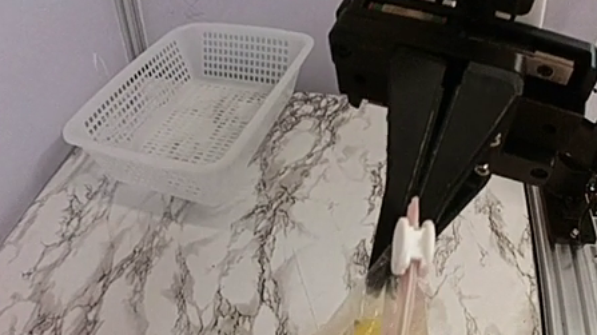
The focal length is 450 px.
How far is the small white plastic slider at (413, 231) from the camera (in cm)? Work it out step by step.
Real size ≈ 1.7 cm
Opposite edges: (413, 200), (413, 260)
Apparent size = 260 - 200 = 60 px
Distance from the camera = focal length · real size / apparent size = 450 · 1.7 / 60 = 12.8 cm
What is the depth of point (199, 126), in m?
0.689
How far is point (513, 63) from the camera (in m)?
0.143
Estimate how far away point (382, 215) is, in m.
0.137
